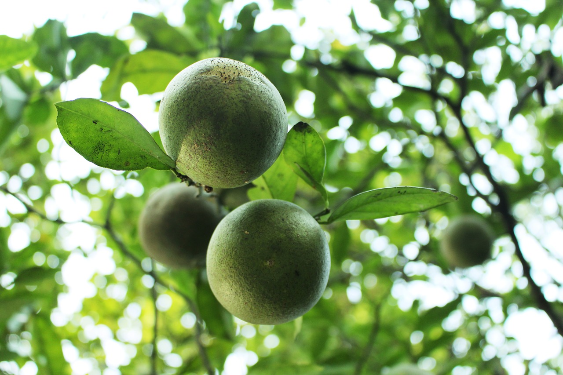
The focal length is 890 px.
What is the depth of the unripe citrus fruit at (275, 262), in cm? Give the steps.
Edge pixels: (267, 198), (267, 325)
True span ≈ 7.2 cm
Apparent span = 325 - 198 = 127 px
Depth = focal length × true span / apparent span = 890 × 7.2 / 127 = 50.5 cm
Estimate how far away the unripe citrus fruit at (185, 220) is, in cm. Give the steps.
Edge pixels: (192, 186), (161, 264)
True span ≈ 5.8 cm
Apparent span = √((192 - 161)² + (264 - 186)²) = 84 px
Depth = focal length × true span / apparent span = 890 × 5.8 / 84 = 61.5 cm
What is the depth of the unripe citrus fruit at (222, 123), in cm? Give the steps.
Edge pixels: (222, 57), (222, 187)
True span ≈ 7.2 cm
Apparent span = 187 - 57 = 130 px
Depth = focal length × true span / apparent span = 890 × 7.2 / 130 = 49.3 cm
